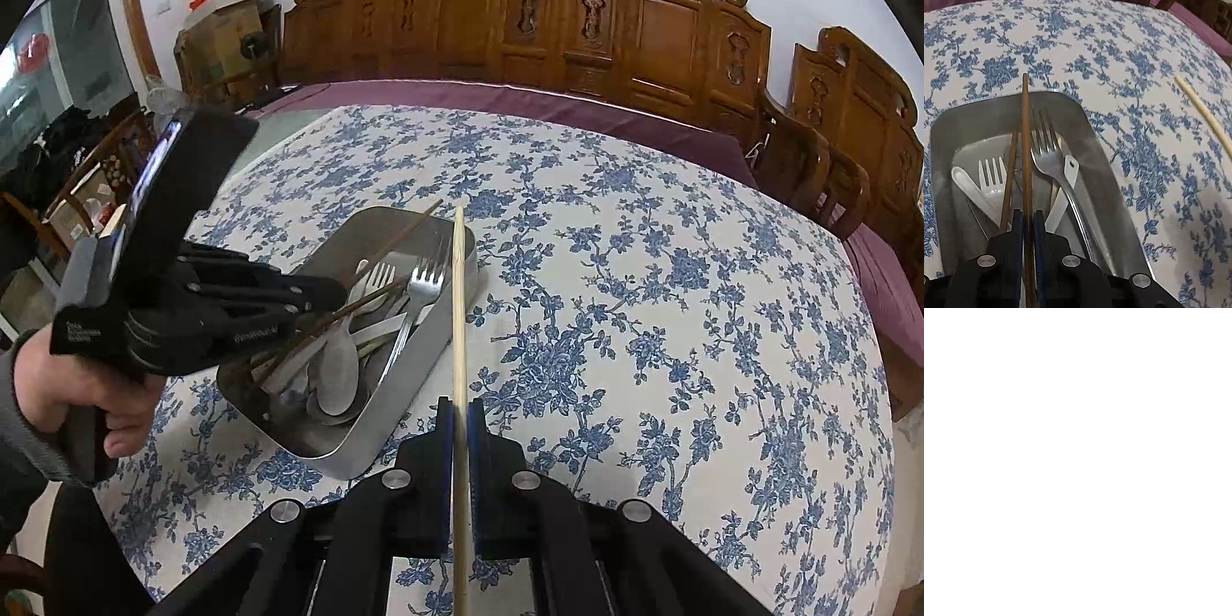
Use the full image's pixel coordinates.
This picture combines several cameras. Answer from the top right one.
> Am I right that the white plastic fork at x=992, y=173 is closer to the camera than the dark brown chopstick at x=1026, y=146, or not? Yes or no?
No
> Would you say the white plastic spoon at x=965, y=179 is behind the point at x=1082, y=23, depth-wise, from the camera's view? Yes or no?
No
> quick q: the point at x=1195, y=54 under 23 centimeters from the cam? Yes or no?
No
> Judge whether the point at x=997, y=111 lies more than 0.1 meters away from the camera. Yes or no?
Yes
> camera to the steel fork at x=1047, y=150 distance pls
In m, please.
Approximately 0.192 meters
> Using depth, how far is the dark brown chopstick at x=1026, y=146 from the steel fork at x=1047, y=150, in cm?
Approximately 4.9 centimeters
